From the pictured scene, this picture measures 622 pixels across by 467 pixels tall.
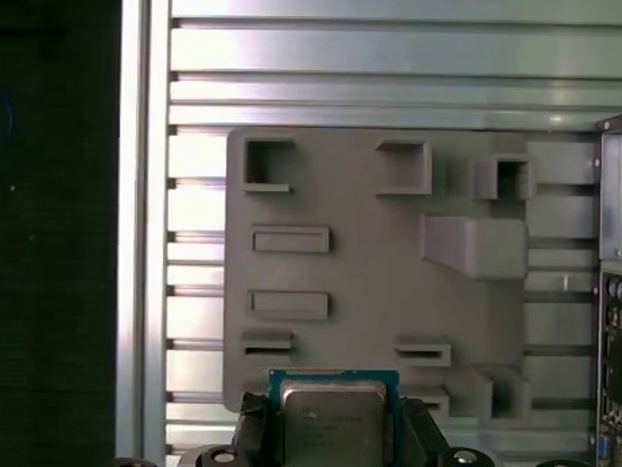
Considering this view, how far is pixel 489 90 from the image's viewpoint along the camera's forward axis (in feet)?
1.283

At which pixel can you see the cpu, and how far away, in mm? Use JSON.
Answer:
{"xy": [331, 443], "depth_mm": 151}

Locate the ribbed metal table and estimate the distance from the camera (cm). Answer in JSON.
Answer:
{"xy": [384, 26], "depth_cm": 38.9}

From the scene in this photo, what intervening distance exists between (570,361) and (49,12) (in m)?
1.312

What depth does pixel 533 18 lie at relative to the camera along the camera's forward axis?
15.28 inches

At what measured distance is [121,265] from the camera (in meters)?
0.395

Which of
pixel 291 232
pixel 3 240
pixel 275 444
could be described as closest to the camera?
pixel 275 444

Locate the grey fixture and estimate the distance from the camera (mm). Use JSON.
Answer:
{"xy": [357, 269], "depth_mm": 389}

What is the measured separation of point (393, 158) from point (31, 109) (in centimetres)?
114.0

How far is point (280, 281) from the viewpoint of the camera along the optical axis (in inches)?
15.31

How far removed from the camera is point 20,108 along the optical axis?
4.047ft

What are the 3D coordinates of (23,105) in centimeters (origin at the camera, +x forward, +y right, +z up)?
(123.3, -68.3, 30.4)

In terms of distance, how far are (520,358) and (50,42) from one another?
1258mm

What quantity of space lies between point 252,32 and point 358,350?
247 mm

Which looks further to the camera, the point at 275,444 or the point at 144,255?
the point at 144,255

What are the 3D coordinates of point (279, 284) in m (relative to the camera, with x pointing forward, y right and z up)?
(0.389, -0.023, -0.037)

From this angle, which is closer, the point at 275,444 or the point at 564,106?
the point at 275,444

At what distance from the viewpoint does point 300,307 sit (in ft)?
1.252

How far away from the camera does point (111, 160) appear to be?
4.054 ft

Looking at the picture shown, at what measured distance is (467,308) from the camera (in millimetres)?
391
